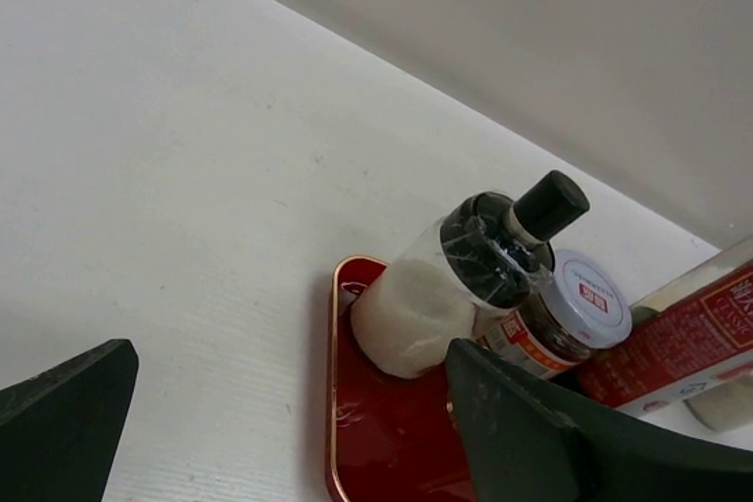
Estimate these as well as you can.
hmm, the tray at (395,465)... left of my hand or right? Relative to my fingers, the tray at (395,465) is on my right.
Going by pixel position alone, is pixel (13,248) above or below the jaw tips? Pixel (13,248) appears above the jaw tips in the camera image.
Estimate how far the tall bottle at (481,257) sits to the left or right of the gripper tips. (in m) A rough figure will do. The side-to-side move that centers the gripper on the tall bottle at (481,257) is 0.09 m right.
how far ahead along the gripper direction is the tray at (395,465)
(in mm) The gripper's remaining advance to be level with the tray at (395,465) is 30 mm.
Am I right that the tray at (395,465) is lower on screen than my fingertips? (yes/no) Yes.
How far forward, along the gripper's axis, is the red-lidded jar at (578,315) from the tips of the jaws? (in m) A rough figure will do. Moving straight along its axis, the tool tip reaches the level of the red-lidded jar at (578,315) after 0.09 m.
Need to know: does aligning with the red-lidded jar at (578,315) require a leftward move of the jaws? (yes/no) No.
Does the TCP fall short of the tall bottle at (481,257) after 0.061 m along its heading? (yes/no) Yes.
